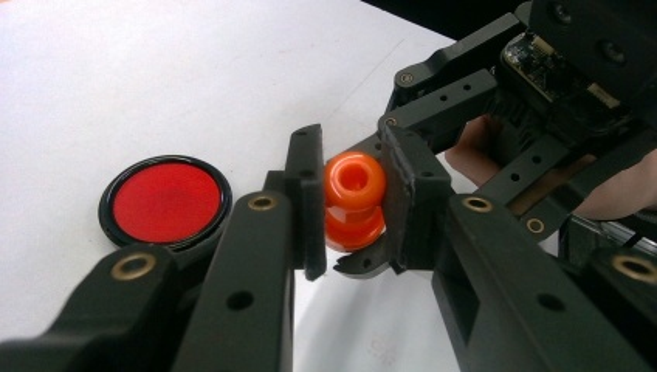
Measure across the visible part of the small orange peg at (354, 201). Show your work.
Actual size ≈ 3.1 cm
Edges: (354, 152), (354, 250)
Apparent size = 250 - 152 = 98 px
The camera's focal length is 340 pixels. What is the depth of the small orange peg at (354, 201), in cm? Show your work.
Depth = focal length · actual size / apparent size = 340 · 3.1 / 98 = 10.8 cm
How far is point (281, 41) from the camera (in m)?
0.346
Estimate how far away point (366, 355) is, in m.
0.169
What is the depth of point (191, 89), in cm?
26.9
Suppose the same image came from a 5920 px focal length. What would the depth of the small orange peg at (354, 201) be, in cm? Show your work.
Depth = focal length · actual size / apparent size = 5920 · 3.1 / 98 = 187.3 cm
